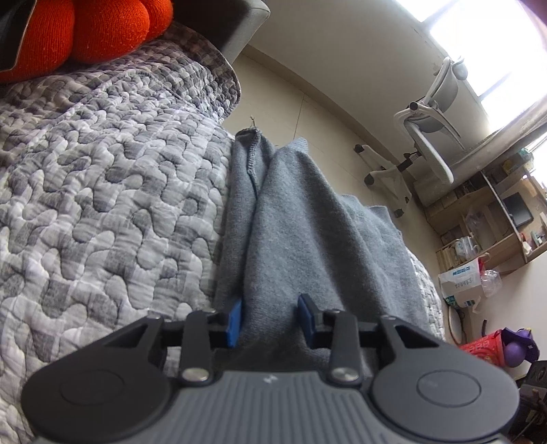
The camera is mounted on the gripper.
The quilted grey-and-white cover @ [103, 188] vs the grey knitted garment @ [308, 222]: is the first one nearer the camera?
yes
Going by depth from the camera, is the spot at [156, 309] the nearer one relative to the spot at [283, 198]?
yes
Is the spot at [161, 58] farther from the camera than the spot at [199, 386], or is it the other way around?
the spot at [161, 58]
